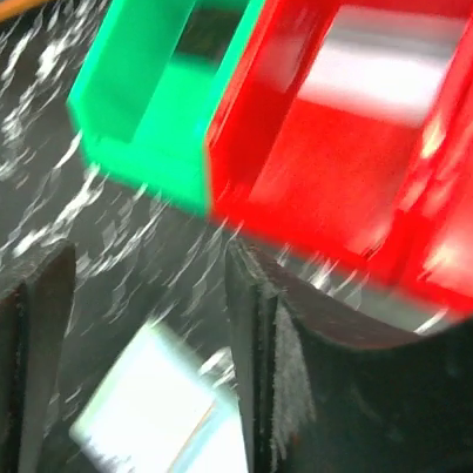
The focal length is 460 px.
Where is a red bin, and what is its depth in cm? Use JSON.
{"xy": [326, 144], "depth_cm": 31.4}
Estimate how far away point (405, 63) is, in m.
0.300
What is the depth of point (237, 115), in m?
0.279
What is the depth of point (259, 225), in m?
0.292
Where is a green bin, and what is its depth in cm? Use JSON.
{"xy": [186, 8], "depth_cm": 39.4}
